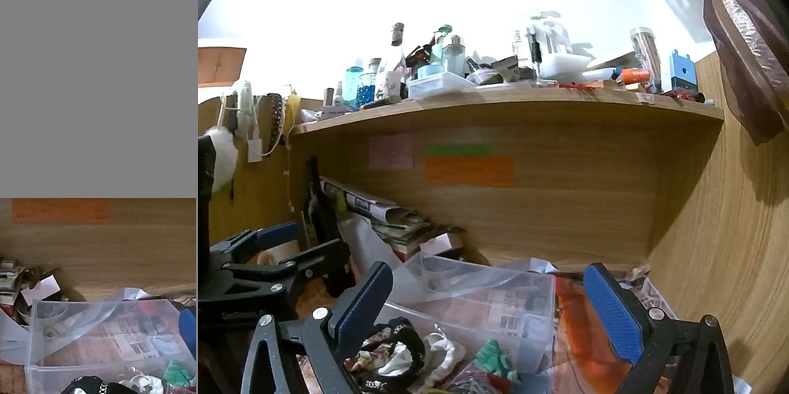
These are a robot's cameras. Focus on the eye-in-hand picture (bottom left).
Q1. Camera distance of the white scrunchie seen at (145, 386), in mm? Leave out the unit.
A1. 238

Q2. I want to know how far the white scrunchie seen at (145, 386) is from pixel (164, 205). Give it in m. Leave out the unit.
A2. 0.392

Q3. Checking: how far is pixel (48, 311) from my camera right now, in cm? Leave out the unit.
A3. 38.9

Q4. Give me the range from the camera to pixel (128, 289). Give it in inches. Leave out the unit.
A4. 20.8

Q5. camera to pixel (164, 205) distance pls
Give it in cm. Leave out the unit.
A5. 45.5

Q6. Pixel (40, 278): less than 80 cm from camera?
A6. Yes.

